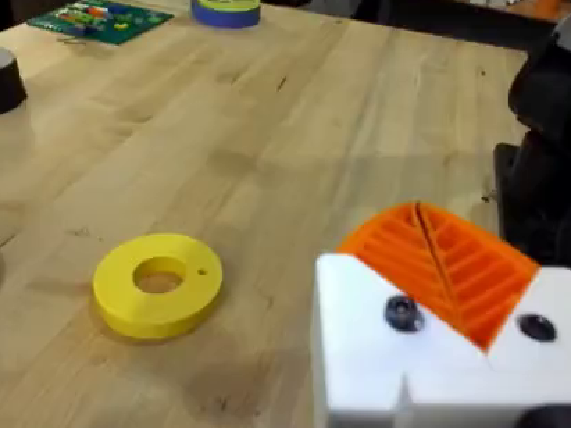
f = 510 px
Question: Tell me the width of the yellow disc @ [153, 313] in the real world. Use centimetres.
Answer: The true width of the yellow disc @ [153, 313] is 8.5 cm.

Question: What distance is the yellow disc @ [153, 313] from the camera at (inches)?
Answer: The yellow disc @ [153, 313] is at a depth of 13.0 in.

